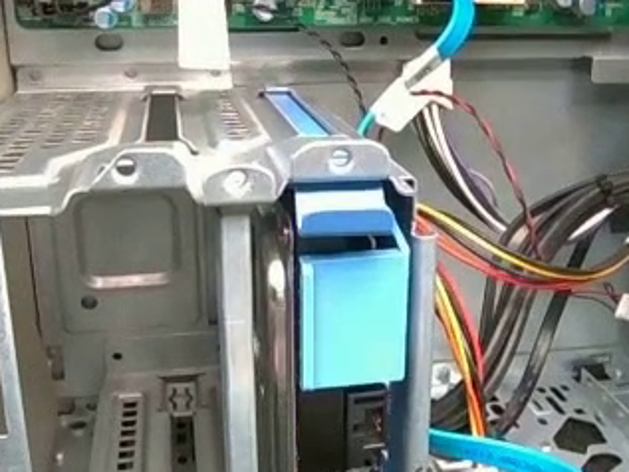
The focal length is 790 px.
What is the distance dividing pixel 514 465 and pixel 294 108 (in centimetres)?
11.6

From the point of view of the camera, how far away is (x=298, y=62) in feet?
0.918

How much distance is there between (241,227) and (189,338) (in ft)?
0.585

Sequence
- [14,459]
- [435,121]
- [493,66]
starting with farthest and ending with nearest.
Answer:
[493,66], [435,121], [14,459]

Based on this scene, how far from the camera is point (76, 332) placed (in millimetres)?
301

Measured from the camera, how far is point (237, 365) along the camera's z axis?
15.0 centimetres

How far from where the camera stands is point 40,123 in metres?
0.202

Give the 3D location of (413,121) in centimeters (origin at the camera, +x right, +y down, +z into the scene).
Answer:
(3.6, -4.1, 28.1)

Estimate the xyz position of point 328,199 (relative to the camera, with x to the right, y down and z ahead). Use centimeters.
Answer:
(0.2, -0.6, 13.8)

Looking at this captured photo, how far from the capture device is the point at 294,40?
0.276 metres

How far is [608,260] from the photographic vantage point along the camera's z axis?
0.257 m

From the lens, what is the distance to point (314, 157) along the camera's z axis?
0.136 m

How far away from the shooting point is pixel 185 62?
20.8 centimetres

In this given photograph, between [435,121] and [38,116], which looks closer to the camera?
[38,116]

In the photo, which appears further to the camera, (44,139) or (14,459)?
(44,139)

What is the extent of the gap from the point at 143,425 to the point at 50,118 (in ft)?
0.389

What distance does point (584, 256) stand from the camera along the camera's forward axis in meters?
0.323

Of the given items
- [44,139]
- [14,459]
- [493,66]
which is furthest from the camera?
[493,66]

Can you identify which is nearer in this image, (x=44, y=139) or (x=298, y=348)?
(x=298, y=348)

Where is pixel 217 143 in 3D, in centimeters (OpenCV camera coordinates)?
(-1.9, -1.8, 15.7)

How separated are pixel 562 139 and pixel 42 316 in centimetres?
21.4

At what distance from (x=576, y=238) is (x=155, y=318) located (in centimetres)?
16.4

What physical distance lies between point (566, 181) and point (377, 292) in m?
0.199
